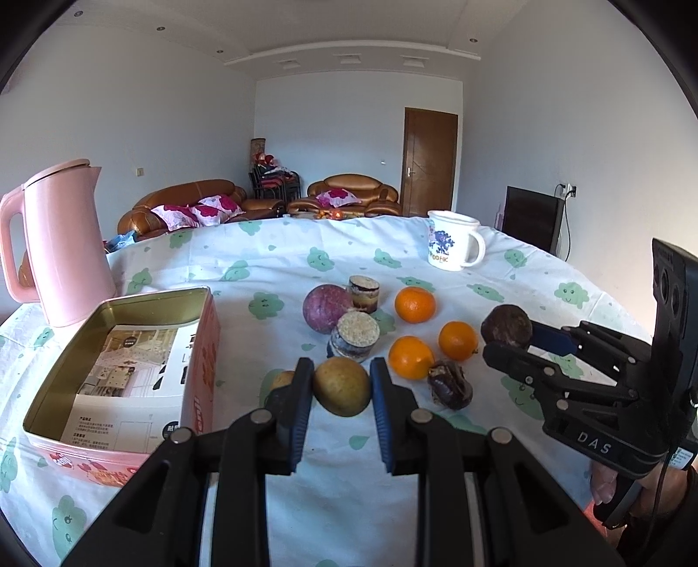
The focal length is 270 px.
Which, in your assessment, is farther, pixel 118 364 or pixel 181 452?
pixel 118 364

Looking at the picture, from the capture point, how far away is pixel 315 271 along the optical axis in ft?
1.380

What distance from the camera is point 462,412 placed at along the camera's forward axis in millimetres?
178

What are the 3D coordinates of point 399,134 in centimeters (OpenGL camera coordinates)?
(93.8, 262.8, -364.1)

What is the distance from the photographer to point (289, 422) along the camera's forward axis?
0.246 ft

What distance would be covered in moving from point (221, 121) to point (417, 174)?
126.03 inches

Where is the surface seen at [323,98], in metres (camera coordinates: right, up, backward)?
(-0.291, 3.318, -3.511)

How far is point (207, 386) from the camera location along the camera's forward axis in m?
0.177

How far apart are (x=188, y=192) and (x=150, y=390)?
3110 mm

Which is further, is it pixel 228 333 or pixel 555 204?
pixel 555 204

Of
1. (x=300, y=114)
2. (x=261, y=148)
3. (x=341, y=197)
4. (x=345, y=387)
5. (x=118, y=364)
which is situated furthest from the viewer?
(x=261, y=148)

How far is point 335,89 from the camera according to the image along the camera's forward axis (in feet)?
11.215

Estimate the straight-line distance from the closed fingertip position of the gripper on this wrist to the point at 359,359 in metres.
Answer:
0.095

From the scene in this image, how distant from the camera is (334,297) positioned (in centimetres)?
25.4

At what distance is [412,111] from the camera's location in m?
3.437

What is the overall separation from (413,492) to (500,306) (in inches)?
5.24

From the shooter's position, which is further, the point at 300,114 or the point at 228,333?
the point at 300,114

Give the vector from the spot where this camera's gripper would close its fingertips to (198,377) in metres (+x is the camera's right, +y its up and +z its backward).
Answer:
(-0.099, -0.020, -0.030)

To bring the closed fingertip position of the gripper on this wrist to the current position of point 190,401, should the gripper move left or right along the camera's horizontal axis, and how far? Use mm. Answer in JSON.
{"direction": "left", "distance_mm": 91}

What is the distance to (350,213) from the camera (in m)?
2.848

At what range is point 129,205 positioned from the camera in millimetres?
1952

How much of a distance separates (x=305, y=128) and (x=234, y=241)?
435.5 cm

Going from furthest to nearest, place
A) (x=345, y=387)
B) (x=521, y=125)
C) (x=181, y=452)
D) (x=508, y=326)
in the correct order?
1. (x=521, y=125)
2. (x=508, y=326)
3. (x=345, y=387)
4. (x=181, y=452)

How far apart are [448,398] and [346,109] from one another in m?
4.631

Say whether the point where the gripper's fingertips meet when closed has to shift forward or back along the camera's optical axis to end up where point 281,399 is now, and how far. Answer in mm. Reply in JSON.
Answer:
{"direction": "back", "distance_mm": 42}

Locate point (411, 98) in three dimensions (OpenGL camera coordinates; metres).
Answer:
(1.136, 3.233, -3.322)

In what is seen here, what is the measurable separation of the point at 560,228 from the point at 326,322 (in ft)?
5.491
